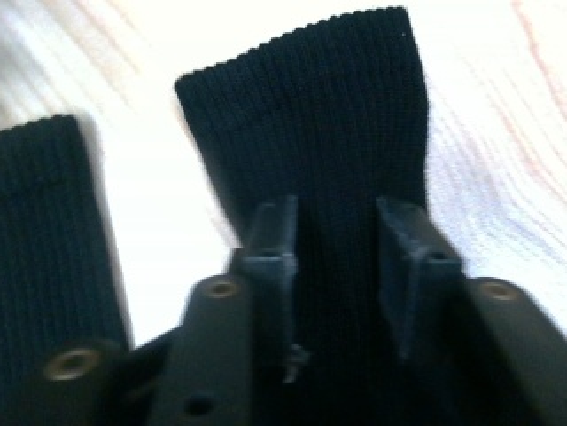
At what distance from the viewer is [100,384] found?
54 mm

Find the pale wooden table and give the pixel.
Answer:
(560, 134)

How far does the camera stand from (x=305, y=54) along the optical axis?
0.319ft

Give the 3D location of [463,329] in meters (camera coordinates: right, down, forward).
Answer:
(0.031, 0.020, 0.065)

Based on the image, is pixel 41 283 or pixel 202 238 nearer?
pixel 41 283

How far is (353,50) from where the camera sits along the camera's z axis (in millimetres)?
97

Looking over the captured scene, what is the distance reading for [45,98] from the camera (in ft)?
0.390

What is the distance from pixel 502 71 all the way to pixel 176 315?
0.123 metres

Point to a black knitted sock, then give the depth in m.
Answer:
(321,114), 0.096 m

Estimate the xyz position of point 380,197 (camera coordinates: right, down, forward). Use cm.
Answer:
(2.4, -0.4, 9.5)

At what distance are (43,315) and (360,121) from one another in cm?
8.9

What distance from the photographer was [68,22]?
12.1cm

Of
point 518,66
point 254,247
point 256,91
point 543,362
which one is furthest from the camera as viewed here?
point 518,66

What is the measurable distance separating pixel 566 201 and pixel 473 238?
0.031 metres

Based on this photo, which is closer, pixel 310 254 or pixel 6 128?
pixel 310 254

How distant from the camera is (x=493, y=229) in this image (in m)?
0.112

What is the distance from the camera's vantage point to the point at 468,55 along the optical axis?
0.386ft

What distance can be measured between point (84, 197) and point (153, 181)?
2.0 centimetres

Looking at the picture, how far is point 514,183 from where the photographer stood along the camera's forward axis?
0.114 metres
